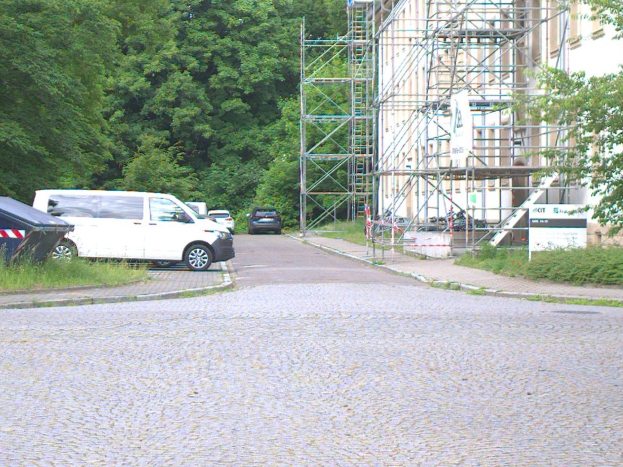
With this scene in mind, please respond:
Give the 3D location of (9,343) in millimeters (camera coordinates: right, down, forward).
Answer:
(-3230, 1164, 20599)

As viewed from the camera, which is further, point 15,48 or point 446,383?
point 15,48

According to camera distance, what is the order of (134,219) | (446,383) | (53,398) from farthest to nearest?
(134,219), (446,383), (53,398)

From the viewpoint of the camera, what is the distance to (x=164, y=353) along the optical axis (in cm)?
1938

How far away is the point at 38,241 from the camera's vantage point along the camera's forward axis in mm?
34475

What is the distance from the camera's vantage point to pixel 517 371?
17664mm

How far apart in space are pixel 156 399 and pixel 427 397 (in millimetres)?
2164

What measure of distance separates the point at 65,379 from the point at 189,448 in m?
4.70

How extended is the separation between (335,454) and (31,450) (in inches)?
74.6

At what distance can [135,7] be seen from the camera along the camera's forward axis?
7700 centimetres

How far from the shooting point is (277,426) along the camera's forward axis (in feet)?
43.9

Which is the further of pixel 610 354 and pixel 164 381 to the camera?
pixel 610 354

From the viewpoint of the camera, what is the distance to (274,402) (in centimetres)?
1481

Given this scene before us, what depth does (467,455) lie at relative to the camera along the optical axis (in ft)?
39.0

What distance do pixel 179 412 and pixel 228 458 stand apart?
101 inches

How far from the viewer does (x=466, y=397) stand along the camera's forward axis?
15.4 metres

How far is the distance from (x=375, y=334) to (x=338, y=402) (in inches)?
298

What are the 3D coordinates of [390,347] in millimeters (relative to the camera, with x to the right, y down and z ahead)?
(827, 1184, 20264)

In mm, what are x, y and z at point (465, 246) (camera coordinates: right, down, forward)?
(4174, 348, 52606)

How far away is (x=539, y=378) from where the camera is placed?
17089mm

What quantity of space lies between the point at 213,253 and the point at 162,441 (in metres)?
36.1

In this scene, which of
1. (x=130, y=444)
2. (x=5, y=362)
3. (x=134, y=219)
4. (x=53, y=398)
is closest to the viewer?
(x=130, y=444)

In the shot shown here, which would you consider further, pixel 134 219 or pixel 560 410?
pixel 134 219
